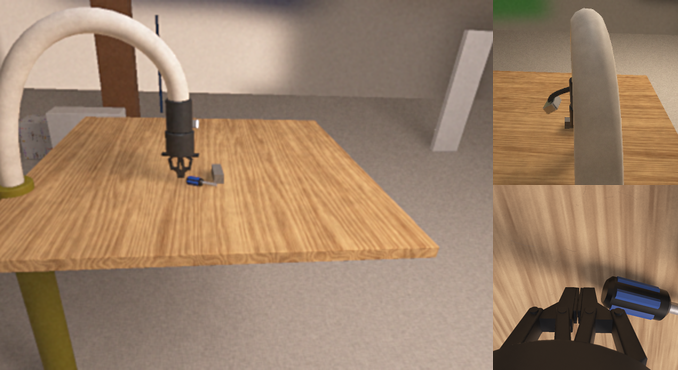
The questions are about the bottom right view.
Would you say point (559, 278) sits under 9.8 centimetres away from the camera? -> no
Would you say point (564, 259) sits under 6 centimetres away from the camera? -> no
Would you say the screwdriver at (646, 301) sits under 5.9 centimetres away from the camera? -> no
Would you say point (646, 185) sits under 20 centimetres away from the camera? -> yes
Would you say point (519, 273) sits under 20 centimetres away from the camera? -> yes
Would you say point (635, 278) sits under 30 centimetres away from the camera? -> yes
